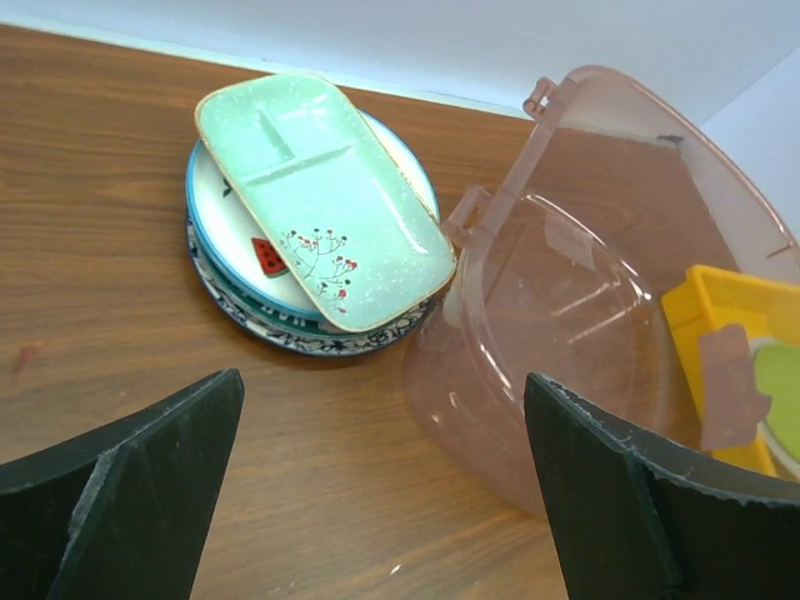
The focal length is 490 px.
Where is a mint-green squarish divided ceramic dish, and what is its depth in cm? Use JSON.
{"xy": [323, 188], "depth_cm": 38.9}
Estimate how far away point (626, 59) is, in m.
0.655
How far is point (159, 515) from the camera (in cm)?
9.9
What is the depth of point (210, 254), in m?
0.339
